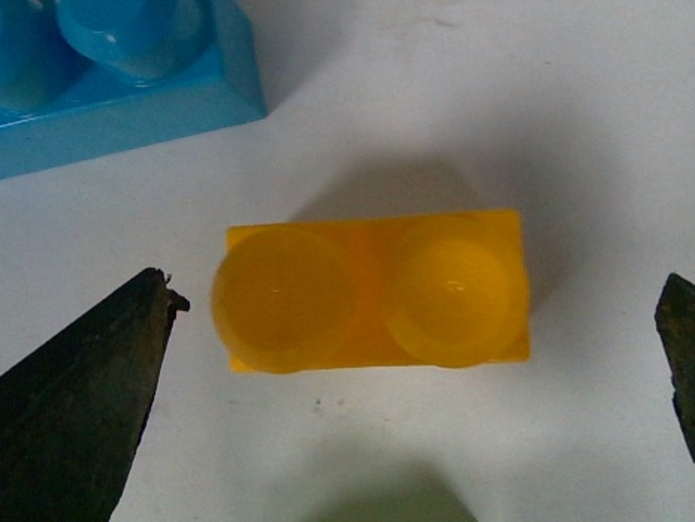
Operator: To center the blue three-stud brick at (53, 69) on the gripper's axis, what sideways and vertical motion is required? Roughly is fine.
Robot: 8 centimeters left, then 2 centimeters up
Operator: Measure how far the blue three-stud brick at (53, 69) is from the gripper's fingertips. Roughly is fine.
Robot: 9 centimeters
